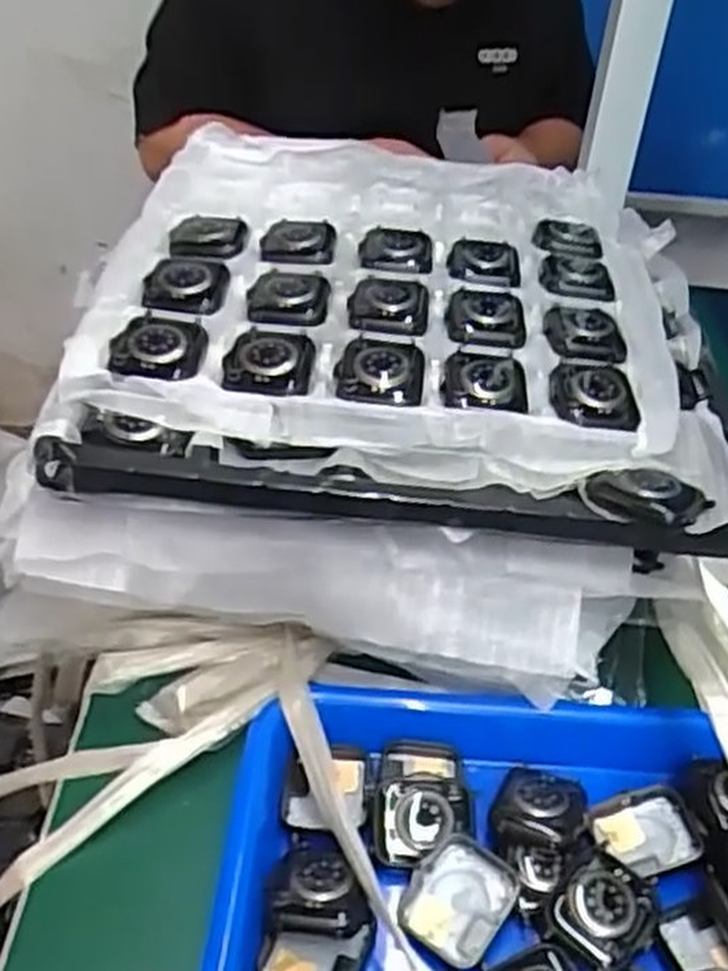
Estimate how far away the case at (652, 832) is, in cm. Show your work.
Edges: (600, 849), (687, 812)
True span: about 4.1 cm
Span in pixels = sqrt((687 - 600)^2 + (849 - 812)^2) = 95 px
Focal length: about 930 px
Depth = focal length * true span / span in pixels = 930 * 4.1 / 95 = 40.1 cm
